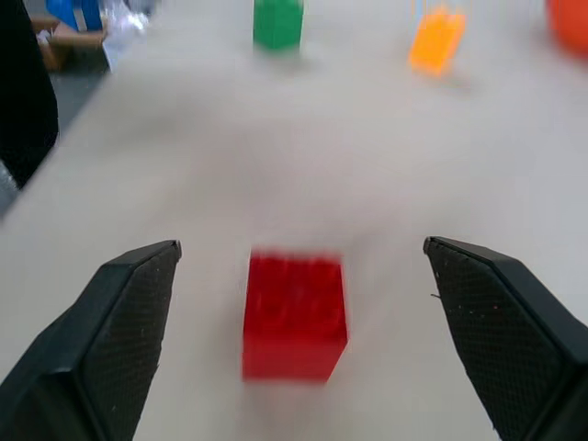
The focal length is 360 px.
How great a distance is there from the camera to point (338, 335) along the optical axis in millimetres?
111

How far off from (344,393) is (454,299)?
6.4cm

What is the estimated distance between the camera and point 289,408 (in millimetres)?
128

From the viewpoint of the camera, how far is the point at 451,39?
30.9 centimetres

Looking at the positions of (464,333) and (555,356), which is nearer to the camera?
(555,356)

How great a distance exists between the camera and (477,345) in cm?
7.8

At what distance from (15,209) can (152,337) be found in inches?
5.88

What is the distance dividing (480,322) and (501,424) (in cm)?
2.0

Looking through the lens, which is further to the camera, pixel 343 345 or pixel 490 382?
pixel 343 345

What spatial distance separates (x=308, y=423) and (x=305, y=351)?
1.19 inches

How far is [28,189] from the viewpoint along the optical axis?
18.9 centimetres

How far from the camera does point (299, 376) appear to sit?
0.429 ft

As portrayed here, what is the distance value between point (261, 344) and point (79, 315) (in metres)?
0.06

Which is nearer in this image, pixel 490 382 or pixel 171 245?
pixel 490 382

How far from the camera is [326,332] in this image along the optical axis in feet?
0.36

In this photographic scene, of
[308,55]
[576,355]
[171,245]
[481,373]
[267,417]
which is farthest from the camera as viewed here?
[308,55]

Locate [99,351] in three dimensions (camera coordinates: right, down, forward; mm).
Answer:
(-31, 22, 58)

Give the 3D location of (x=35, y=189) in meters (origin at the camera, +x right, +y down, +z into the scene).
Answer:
(-0.134, -0.016, 0.190)

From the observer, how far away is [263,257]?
0.414ft

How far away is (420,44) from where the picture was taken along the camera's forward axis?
32.4 cm

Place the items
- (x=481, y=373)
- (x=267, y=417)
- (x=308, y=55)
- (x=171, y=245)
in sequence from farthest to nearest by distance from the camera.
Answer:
(x=308, y=55), (x=267, y=417), (x=171, y=245), (x=481, y=373)

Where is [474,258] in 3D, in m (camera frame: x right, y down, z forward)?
(0.042, 0.009, 0.081)
